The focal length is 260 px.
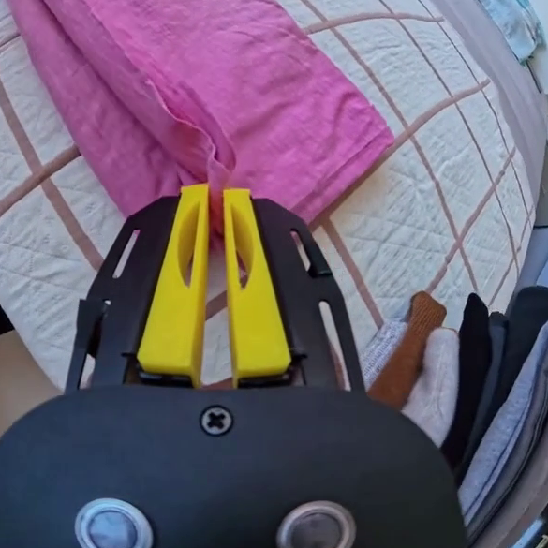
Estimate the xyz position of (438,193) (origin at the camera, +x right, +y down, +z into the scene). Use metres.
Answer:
(0.232, -0.099, 0.319)

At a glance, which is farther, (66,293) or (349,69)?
(349,69)

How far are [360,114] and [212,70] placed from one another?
0.15 meters

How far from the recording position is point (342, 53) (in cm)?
24.7

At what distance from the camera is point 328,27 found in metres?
0.24

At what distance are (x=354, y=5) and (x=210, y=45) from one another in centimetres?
28.1

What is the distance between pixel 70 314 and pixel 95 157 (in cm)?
13.5

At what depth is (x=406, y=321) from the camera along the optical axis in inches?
11.13

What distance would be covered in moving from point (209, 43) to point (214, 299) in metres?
0.23

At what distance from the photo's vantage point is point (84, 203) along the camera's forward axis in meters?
0.17

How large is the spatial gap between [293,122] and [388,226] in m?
0.16

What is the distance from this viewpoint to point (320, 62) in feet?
0.70

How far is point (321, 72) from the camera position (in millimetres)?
214

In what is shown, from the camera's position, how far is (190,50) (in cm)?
16.5

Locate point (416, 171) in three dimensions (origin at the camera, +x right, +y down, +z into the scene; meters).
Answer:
(0.187, -0.120, 0.298)

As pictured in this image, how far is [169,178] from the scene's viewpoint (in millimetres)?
181

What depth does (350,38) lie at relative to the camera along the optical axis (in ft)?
0.82

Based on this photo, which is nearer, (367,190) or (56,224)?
(56,224)

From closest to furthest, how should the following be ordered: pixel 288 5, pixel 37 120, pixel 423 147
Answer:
pixel 37 120 < pixel 288 5 < pixel 423 147

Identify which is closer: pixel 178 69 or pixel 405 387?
pixel 178 69

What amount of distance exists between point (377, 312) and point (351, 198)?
13.0 cm

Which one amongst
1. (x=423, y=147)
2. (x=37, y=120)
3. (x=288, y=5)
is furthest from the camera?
(x=423, y=147)

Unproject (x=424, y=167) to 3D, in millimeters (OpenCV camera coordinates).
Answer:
(207, -130, 304)
